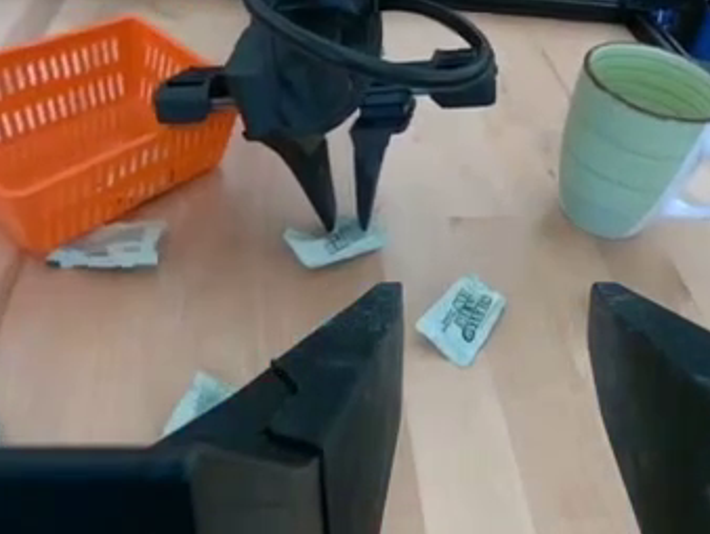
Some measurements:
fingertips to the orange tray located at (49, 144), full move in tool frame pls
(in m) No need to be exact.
Left: 0.24 meters, then down: 0.06 meters, then forward: 0.30 meters.
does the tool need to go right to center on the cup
Yes.
